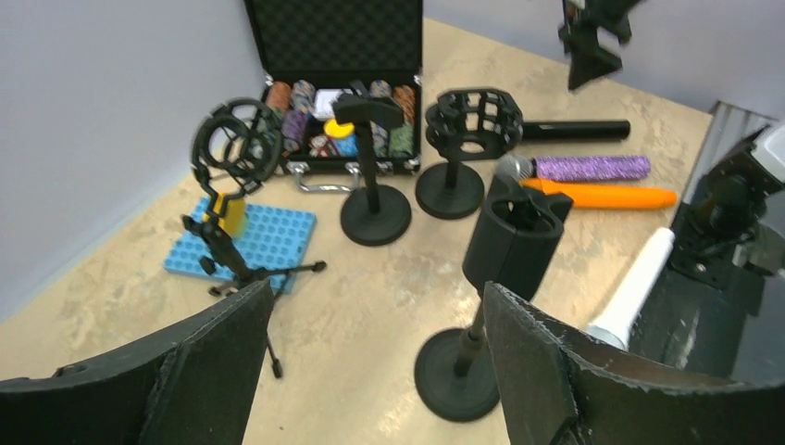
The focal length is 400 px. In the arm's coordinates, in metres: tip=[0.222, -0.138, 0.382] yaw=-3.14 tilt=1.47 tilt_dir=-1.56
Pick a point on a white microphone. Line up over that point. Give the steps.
White microphone: at (609, 328)
Spot straight below the gripper: (409, 438)
Error right in the image: about 0.237 m
Error up in the image: about 0.106 m
Image right, in the arm's axes = (cos(yaw), sin(yaw)) = (cos(-3.14), sin(-3.14)) = (-1.000, -0.002)
Image up, in the arm's axes = (-sin(yaw), cos(yaw)) = (0.002, -1.000)
Move = error right * image right + error up * image up = 0.237 * (-1.000, -0.002) + 0.106 * (0.002, -1.000) = (-0.237, -0.106) m
Goal = tip + move = (0.222, -0.138) + (-0.237, -0.106) = (-0.015, -0.244) m
Length of the move = sqrt((-0.237)^2 + (-0.106)^2) = 0.260 m
Lined up already (within 0.02 m)? 0.260 >= 0.02, so no
